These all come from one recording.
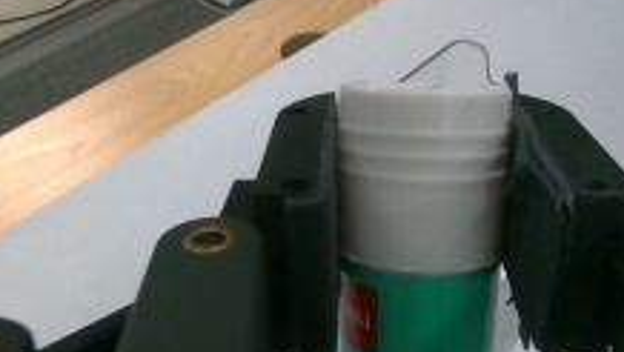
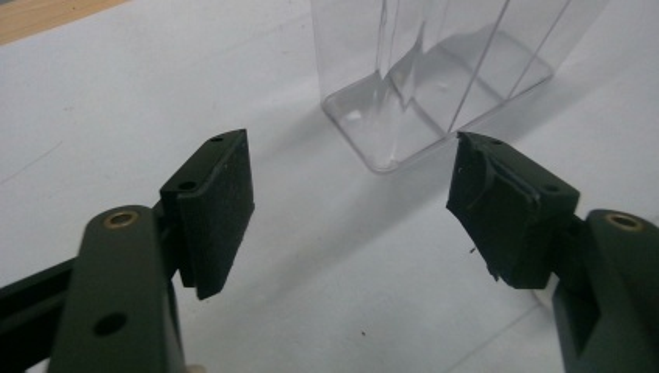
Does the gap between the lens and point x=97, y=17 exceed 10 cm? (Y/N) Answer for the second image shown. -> Y
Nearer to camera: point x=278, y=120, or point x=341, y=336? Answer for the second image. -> Closer: point x=341, y=336
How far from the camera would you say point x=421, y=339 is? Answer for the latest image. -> Close to 13.1 cm.
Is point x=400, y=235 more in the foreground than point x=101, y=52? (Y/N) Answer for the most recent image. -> Y
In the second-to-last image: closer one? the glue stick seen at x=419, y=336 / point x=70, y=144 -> That's the glue stick seen at x=419, y=336.
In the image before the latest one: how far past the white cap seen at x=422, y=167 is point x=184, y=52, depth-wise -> Depth difference is 39.0 cm.
